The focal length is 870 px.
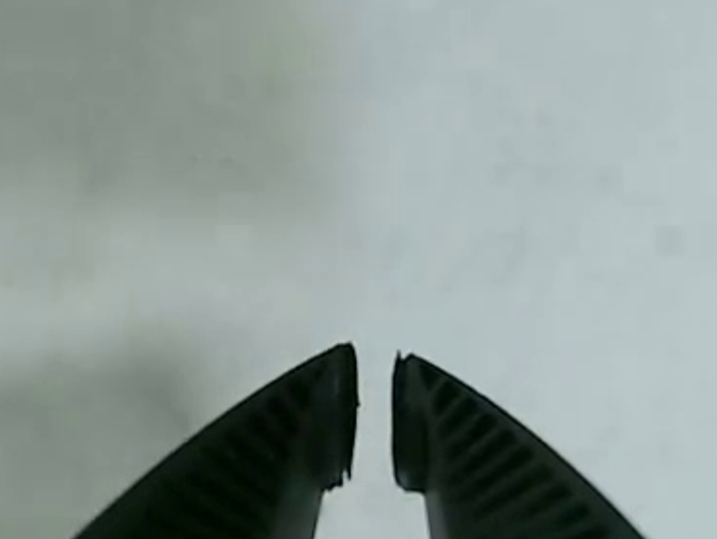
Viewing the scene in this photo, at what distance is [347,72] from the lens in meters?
0.154

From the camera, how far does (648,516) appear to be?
0.178 metres

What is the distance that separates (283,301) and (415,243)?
0.026 metres

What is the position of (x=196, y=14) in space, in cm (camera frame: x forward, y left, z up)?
(15.0, 2.7, 4.3)

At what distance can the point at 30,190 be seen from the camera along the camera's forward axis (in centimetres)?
15.2

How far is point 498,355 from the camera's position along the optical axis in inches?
6.58

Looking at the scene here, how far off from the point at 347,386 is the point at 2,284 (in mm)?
65

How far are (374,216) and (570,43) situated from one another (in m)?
0.048

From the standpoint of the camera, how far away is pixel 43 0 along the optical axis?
0.483ft

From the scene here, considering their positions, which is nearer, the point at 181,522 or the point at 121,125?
the point at 181,522

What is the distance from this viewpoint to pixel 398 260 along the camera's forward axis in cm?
16.1

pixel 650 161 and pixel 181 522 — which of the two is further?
pixel 650 161

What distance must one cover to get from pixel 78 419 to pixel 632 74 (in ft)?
0.392

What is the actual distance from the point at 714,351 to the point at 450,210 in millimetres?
63

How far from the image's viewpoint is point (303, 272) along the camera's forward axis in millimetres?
160

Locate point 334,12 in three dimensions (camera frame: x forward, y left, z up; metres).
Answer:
(0.153, 0.004, 0.044)

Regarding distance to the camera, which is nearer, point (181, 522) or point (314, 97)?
point (181, 522)

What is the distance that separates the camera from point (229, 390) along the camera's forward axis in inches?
6.40

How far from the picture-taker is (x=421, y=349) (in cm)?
16.5

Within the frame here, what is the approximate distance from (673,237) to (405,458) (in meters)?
0.078

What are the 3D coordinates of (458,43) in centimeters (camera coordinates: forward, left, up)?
(15.6, -1.8, 4.0)
